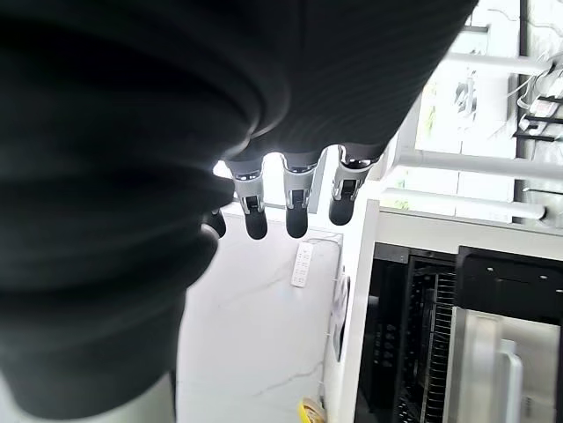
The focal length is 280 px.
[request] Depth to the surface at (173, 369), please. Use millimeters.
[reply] Estimated at 80 mm.
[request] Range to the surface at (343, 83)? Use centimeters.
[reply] The surface at (343, 83) sits about 7.1 cm away.
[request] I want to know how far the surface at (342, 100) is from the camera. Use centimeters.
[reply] Depth: 7.6 cm.
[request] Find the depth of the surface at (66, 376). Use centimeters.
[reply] 6.3 cm, roughly.
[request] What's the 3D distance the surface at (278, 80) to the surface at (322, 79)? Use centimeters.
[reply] I get 1.3 cm.
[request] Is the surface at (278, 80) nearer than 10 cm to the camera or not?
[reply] yes
